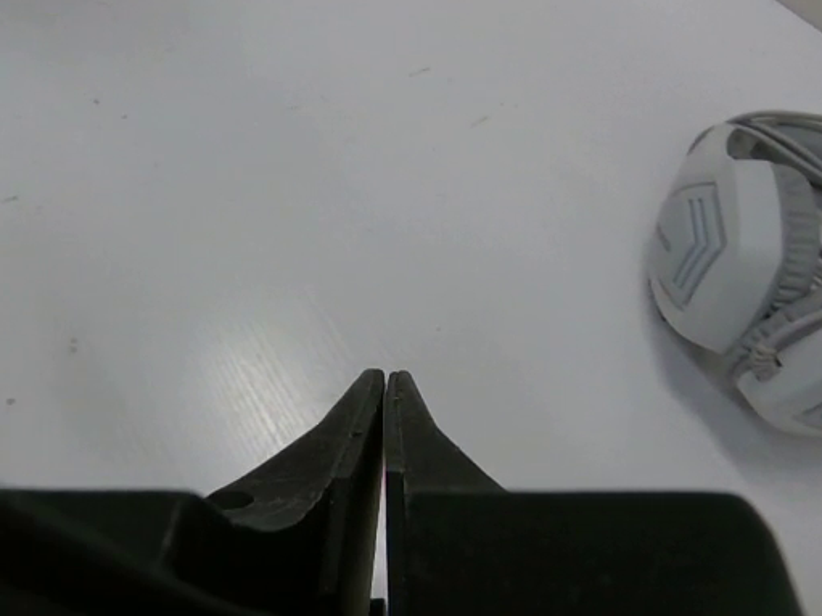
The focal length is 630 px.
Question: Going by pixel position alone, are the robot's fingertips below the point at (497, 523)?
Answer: No.

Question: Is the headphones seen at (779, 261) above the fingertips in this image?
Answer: Yes.

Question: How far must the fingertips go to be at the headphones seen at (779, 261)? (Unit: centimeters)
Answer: Right now, the headphones seen at (779, 261) is 22.0 centimeters from the gripper tips.

